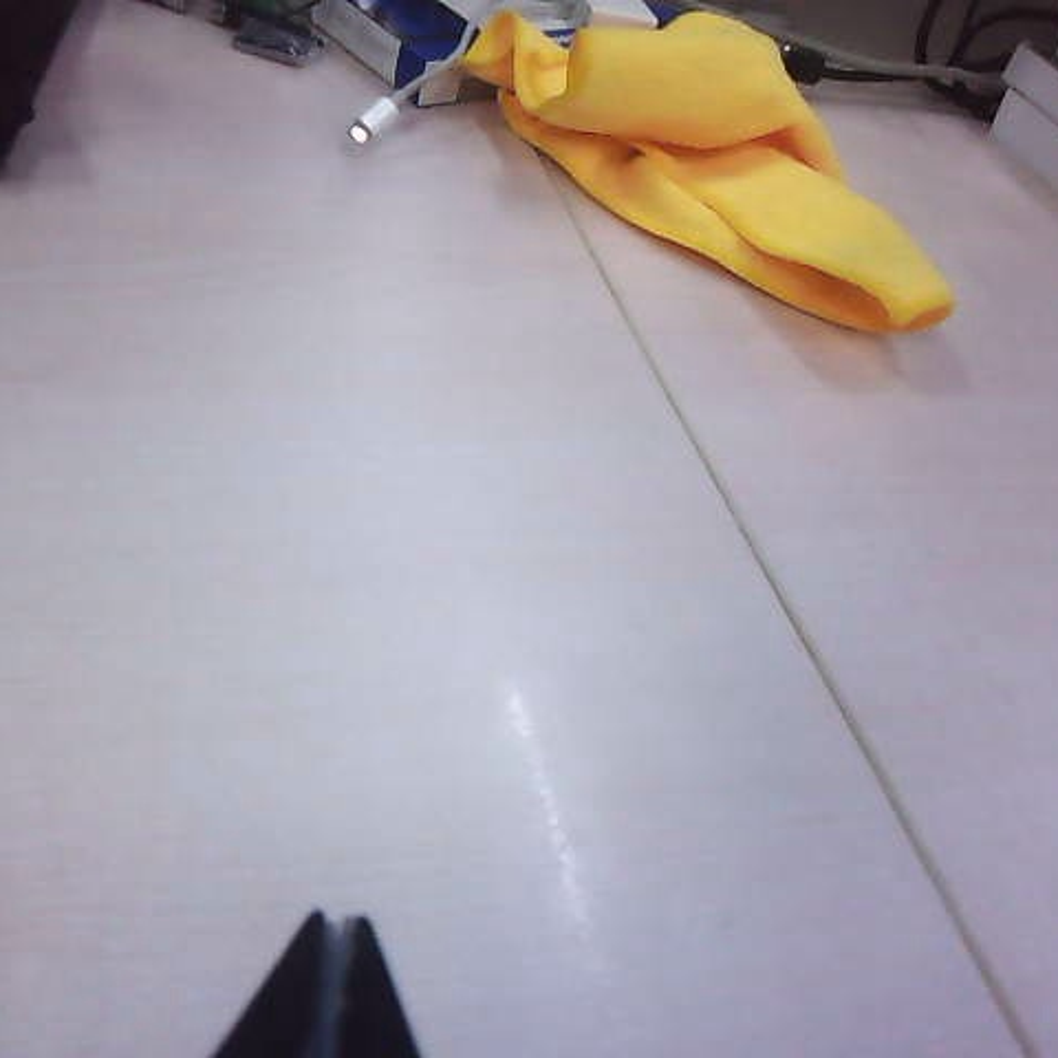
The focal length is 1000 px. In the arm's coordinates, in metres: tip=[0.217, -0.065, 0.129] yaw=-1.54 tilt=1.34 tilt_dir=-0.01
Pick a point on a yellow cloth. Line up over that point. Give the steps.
Yellow cloth: at (677, 122)
Where the gripper would land: below the picture
Gap right in the picture ≈ 0.120 m
Gap up in the picture ≈ 0.399 m
Picture right, in the arm's axes = (cos(yaw), sin(yaw)) = (cos(-1.54), sin(-1.54)) = (0.031, -1.000)
Picture up, in the arm's axes = (-sin(yaw), cos(yaw)) = (1.000, 0.031)
Move = gap right × picture right + gap up × picture up = 0.120 × (0.031, -1.000) + 0.399 × (1.000, 0.031) = (0.403, -0.108) m
New position = tip + move = (0.217, -0.065) + (0.403, -0.108) = (0.620, -0.173) m
Distance to move = √(0.403² + (-0.108)²) = 0.417 m
Already lined up (within 0.02 m)? 0.417 ≥ 0.02, so no
